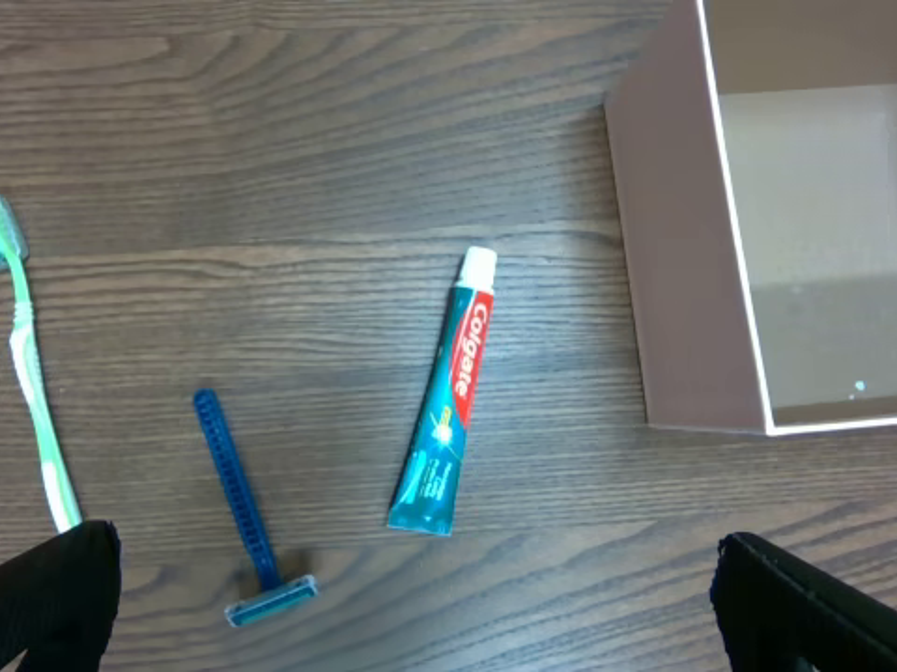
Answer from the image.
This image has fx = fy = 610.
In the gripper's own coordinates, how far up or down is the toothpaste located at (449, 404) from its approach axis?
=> Down 9.0 cm
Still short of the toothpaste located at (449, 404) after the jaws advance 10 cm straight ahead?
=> Yes
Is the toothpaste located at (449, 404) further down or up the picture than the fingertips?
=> Up
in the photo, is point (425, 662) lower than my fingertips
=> Yes
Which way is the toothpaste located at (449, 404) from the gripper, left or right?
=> Right
